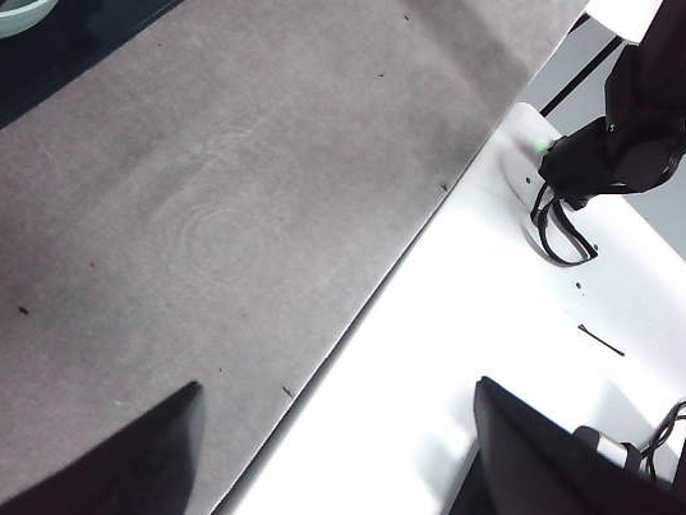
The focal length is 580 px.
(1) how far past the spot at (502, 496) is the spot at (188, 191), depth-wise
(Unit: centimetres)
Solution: The spot at (188, 191) is farther by 27.6cm.
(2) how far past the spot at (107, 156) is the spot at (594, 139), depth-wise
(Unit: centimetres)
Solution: The spot at (594, 139) is farther by 12.2cm.
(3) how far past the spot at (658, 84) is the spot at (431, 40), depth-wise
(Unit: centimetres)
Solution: The spot at (431, 40) is farther by 11.5cm.
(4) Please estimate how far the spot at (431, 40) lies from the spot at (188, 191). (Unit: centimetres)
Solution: About 28.2cm, straight-line.
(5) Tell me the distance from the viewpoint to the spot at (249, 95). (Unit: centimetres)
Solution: Close to 42.5cm.
